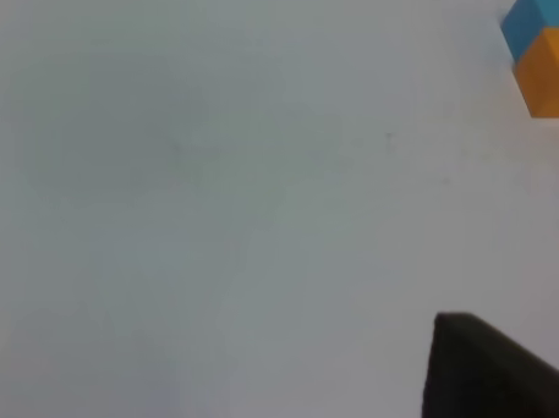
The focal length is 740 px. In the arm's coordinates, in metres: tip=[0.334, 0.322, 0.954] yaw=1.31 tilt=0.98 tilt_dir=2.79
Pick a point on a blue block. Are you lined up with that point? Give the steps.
Blue block: pixel (532, 16)
Where the gripper would land if lowered straight down: below the image
Gap right in the image ~ 0.257 m
Gap up in the image ~ 0.291 m
Image right, in the arm's axes = (cos(yaw), sin(yaw)) = (cos(1.31), sin(1.31)) = (0.258, 0.966)
Image up, in the arm's axes = (-sin(yaw), cos(yaw)) = (-0.966, 0.258)
Move = gap right * image right + gap up * image up = 0.257 * (0.258, 0.966) + 0.291 * (-0.966, 0.258) = (-0.215, 0.323) m
Goal = tip + move = (0.334, 0.322) + (-0.215, 0.323) = (0.119, 0.645) m
Distance to move = sqrt((-0.215)**2 + 0.323**2) = 0.388 m
Lined up (within 0.02 m)? 0.388 >= 0.02, so no
